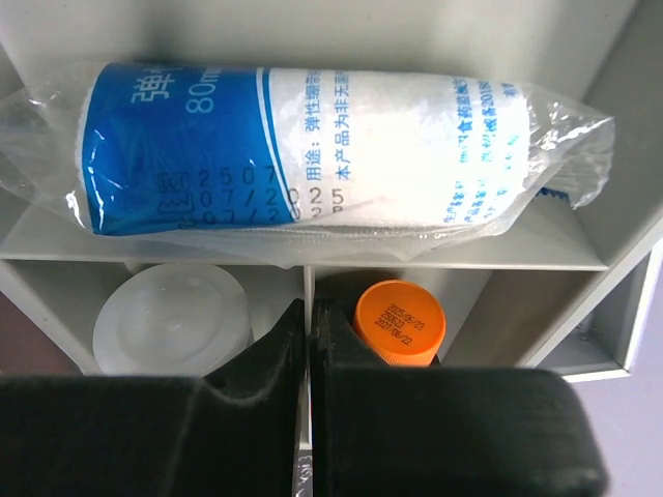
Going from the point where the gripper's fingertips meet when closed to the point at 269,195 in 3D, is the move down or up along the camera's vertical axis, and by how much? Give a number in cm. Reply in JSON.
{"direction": "up", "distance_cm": 3.1}

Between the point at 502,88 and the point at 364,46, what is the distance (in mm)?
44

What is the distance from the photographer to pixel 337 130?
0.100 m

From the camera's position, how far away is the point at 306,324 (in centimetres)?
10.9

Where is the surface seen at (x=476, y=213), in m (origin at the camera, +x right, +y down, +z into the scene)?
(0.040, -0.011, 0.114)

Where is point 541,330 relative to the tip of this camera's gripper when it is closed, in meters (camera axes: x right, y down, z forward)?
(0.089, 0.014, 0.008)

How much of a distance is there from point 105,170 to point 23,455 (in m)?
0.085

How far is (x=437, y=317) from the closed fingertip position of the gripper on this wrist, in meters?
0.049

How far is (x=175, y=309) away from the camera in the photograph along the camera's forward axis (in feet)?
0.416

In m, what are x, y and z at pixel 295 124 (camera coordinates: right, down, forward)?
(-0.009, -0.031, 0.098)

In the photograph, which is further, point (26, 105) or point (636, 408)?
point (636, 408)

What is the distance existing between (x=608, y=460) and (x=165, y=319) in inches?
16.71

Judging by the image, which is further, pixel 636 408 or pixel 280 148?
pixel 636 408

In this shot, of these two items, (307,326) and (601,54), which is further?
(601,54)

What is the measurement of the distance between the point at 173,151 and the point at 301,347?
0.057m

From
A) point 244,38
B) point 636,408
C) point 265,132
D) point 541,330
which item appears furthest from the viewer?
point 636,408

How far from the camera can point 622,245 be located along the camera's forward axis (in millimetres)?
124

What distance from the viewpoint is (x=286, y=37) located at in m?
0.121

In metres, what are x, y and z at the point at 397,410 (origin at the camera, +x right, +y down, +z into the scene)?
(0.005, 0.012, 0.032)

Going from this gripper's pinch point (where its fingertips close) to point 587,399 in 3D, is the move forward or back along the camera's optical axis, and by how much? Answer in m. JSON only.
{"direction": "forward", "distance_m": 0.229}

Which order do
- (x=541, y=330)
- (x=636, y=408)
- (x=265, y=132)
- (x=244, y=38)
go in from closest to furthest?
1. (x=265, y=132)
2. (x=244, y=38)
3. (x=541, y=330)
4. (x=636, y=408)

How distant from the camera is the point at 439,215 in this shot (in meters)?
0.113

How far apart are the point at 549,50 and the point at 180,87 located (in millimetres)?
115

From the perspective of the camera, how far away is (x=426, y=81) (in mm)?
106

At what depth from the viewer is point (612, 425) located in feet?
1.190

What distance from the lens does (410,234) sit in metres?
0.119

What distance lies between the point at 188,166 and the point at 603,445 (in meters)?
0.441
